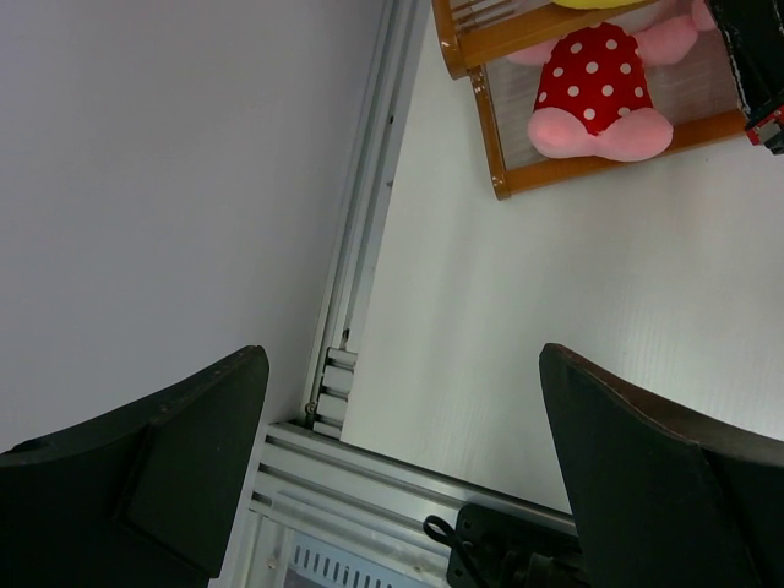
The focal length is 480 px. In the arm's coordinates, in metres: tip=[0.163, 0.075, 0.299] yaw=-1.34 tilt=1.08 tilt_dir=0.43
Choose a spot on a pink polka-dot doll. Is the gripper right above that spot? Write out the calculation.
Pink polka-dot doll: pixel (594, 109)
Where the gripper would land: (521, 370)
Offset right in the picture ≈ 0.071 m
Offset up in the picture ≈ 0.181 m
Picture right, in the arm's axes = (cos(yaw), sin(yaw)) = (cos(-1.34), sin(-1.34)) = (0.229, -0.973)
Picture up, in the arm's axes = (-sin(yaw), cos(yaw)) = (0.973, 0.229)
Move = offset right × picture right + offset up × picture up = 0.071 × (0.229, -0.973) + 0.181 × (0.973, 0.229) = (0.192, -0.028) m
New position = tip + move = (0.163, 0.075) + (0.192, -0.028) = (0.355, 0.047) m
Distance to move = √(0.192² + (-0.028)²) = 0.194 m
Lined up (within 0.02 m)? 0.194 ≥ 0.02, so no
